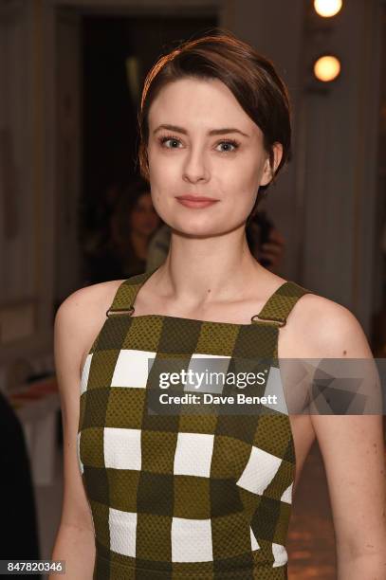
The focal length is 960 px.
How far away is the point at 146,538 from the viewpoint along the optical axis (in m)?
1.50

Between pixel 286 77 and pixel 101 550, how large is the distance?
238 inches

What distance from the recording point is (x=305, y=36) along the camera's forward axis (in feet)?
25.1

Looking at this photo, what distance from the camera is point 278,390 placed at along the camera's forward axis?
1.48 metres

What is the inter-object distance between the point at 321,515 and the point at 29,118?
3.92m

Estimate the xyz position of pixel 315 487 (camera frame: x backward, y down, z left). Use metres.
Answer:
(-5.37, 1.11, -0.69)

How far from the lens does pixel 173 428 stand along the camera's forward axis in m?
1.49

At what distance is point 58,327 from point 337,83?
6.69 m

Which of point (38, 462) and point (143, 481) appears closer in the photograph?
point (143, 481)

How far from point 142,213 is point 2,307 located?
225 cm

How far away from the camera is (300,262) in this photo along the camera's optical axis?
7938 millimetres

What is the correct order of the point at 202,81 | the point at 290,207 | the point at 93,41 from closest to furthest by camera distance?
the point at 202,81 → the point at 290,207 → the point at 93,41

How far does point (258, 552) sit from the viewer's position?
150cm

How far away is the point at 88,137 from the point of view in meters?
10.3

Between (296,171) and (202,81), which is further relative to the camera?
(296,171)

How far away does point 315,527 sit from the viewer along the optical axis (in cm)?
462

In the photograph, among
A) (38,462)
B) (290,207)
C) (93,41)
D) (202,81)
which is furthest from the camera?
(93,41)

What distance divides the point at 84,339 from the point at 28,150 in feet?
19.3

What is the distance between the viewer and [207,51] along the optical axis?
1.49 m

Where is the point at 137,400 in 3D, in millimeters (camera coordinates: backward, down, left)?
(-1521, 176, 87)

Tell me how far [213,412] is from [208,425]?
0.07 feet

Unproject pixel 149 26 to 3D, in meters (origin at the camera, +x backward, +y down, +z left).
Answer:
(-10.43, -2.88, 0.48)

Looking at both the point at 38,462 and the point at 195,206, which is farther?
the point at 38,462
